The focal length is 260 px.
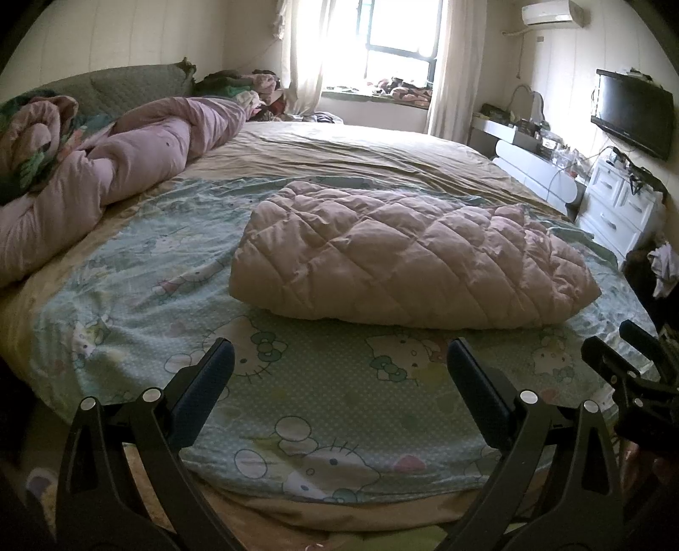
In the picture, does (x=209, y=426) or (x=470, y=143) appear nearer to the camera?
(x=209, y=426)

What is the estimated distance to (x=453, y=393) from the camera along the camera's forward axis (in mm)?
253

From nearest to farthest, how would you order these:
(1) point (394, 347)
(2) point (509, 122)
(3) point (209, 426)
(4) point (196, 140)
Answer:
(3) point (209, 426) → (1) point (394, 347) → (4) point (196, 140) → (2) point (509, 122)

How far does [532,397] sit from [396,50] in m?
3.835

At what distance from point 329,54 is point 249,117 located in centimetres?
185.5

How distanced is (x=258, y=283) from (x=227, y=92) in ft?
6.479

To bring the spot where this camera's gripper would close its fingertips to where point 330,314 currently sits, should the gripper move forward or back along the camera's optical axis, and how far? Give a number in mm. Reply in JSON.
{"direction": "forward", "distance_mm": 156}

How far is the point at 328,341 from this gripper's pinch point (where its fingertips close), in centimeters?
17.9

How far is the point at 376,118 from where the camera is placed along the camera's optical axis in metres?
2.584

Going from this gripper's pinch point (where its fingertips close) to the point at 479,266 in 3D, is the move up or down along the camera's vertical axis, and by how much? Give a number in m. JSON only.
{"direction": "up", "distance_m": 0.039}

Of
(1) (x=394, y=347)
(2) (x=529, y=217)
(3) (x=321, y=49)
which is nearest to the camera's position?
(1) (x=394, y=347)

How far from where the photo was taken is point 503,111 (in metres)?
2.184

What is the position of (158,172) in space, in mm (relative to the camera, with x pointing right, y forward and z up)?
(-578, 644, 312)

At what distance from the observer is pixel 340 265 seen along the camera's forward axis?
0.287 metres

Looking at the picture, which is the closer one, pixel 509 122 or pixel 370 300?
pixel 370 300

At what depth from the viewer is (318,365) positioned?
0.908ft

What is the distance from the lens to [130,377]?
0.207 metres

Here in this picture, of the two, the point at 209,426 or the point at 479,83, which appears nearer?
the point at 209,426

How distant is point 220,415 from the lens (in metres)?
0.215

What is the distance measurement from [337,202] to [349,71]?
336.2 centimetres

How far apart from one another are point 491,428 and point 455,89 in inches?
124.48

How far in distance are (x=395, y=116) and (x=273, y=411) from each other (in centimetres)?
307.4

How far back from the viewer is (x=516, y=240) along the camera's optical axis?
0.352 m

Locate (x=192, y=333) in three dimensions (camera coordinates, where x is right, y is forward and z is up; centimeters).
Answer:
(-18.4, 28.3, -7.9)

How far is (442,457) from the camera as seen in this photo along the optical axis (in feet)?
0.647

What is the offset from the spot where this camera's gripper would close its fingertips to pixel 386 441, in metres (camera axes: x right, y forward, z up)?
(0.047, 0.082, -0.133)

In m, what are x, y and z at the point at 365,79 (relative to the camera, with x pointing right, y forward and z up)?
(0.317, 2.557, 2.322)
